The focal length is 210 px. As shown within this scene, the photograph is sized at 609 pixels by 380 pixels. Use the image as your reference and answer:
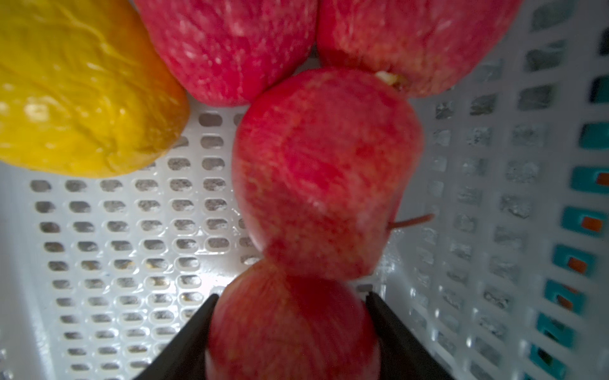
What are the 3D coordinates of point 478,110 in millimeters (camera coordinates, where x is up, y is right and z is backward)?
(26, 69, -80)

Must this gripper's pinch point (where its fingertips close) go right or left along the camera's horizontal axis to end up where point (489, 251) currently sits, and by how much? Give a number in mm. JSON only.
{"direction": "right", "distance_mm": 73}

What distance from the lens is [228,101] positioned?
6.8 centimetres

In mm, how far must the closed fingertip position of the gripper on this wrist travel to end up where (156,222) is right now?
76

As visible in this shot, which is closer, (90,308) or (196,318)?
(196,318)

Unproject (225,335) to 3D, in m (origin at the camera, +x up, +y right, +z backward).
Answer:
(-0.042, -0.020, -0.063)

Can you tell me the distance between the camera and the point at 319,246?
48 mm

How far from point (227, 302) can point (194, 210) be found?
0.051 meters

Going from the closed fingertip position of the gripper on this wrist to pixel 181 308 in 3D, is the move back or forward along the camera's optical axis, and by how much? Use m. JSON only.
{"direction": "forward", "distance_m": 0.020}

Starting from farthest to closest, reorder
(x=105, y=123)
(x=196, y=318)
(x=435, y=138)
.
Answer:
(x=435, y=138) → (x=196, y=318) → (x=105, y=123)

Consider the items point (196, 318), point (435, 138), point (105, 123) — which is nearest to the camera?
point (105, 123)

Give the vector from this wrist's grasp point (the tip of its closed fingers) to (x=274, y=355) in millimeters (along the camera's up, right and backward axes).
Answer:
(8, -4, 38)

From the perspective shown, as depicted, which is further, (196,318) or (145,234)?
(145,234)

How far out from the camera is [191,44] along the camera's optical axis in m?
0.050

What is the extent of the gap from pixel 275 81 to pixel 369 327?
83mm

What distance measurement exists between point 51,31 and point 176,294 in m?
0.110

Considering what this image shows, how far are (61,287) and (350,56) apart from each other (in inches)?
6.51

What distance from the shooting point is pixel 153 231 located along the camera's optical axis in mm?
106

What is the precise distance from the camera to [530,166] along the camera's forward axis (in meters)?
0.067

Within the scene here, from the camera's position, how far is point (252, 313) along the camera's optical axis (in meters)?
0.064

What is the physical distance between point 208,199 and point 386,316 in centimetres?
8.9

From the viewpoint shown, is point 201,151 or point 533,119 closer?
point 533,119

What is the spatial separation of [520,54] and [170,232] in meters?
0.152

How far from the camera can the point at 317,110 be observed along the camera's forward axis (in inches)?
1.87

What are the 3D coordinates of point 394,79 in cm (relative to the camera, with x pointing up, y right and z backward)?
(2.9, 2.9, -6.3)

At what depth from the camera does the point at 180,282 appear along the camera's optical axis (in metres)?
0.112

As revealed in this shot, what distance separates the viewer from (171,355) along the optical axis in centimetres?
5.9
